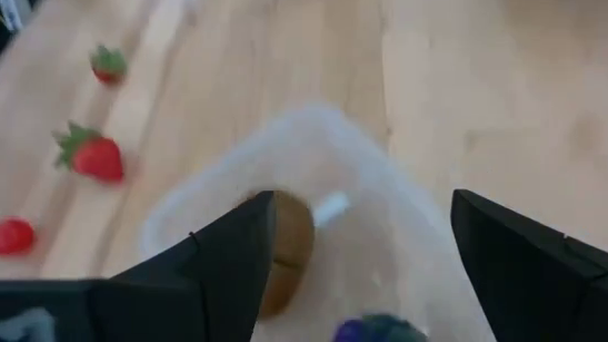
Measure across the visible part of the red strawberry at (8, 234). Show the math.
Physical span: about 2.4 cm
Endpoints: (8, 218), (8, 254)
Span in pixels = 254 - 218 = 36 px
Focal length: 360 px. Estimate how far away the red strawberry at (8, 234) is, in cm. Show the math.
Distance = focal length * physical span / span in pixels = 360 * 2.4 / 36 = 24.0 cm
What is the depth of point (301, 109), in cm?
26.5
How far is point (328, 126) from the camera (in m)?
0.252
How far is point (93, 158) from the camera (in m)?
0.253
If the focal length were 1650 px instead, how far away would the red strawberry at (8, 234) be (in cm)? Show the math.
Distance = focal length * physical span / span in pixels = 1650 * 2.4 / 36 = 110.0 cm
